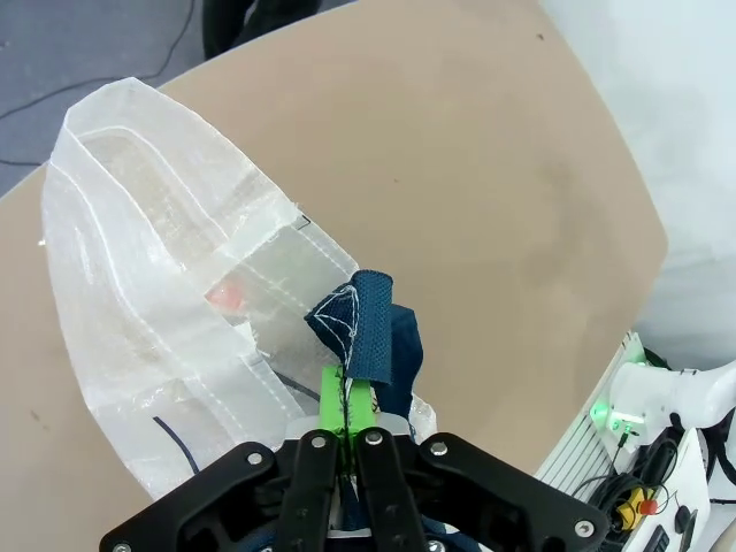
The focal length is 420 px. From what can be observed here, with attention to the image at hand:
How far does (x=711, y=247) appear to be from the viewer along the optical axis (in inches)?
28.10

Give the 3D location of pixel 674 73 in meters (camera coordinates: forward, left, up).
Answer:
(0.564, -0.582, 0.396)

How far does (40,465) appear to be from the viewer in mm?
255

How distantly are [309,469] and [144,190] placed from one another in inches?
10.93

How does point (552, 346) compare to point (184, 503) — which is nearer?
point (184, 503)

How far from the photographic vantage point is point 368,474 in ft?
0.288

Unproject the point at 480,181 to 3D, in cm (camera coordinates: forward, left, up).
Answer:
(46.1, -13.0, 11.6)

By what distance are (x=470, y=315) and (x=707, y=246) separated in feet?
2.395

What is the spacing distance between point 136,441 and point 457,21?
23.59 inches

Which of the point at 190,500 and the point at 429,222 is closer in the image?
the point at 190,500

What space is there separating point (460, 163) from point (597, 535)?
0.432 meters

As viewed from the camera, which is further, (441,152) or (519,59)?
(519,59)

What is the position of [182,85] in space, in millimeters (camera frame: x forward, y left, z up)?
(333, 173, 183)

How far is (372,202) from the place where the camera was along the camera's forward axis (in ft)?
1.317

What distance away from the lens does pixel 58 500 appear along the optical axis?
257 millimetres

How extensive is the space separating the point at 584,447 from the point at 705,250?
538 millimetres

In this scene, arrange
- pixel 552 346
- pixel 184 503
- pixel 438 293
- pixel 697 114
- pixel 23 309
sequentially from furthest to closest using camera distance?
pixel 697 114, pixel 552 346, pixel 438 293, pixel 23 309, pixel 184 503

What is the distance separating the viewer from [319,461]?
9.4 cm

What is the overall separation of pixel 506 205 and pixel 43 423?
533 millimetres

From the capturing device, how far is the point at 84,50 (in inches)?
39.62

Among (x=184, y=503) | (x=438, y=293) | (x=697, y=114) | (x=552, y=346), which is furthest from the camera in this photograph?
(x=697, y=114)

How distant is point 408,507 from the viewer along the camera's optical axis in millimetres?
76

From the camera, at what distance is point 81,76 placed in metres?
1.004
